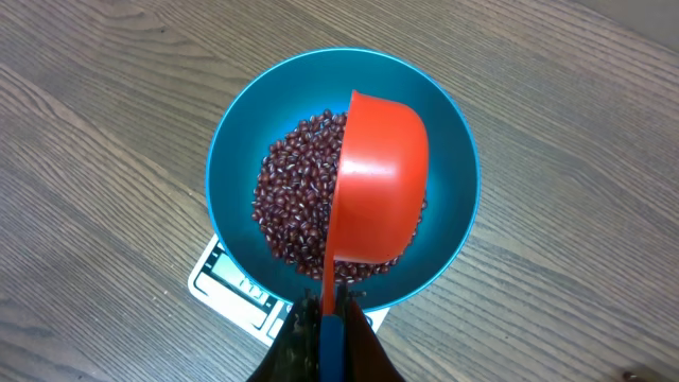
Prompt: Quick one: fingertip distance to the blue bowl at (x=305, y=86) in cm? Round it.
Response: 19 centimeters

Prompt: In the wrist camera image, what side-to-side and up-down translation aligns the tool tip with the orange scoop at (x=380, y=185) in cm? Round it.
Response: right 1 centimeter and up 3 centimeters

Prompt: Determine if the end effector, advanced 4 centimeters along its pointing direction, would still be short of the orange scoop at (x=380, y=185). Reply YES or NO.
Response: NO

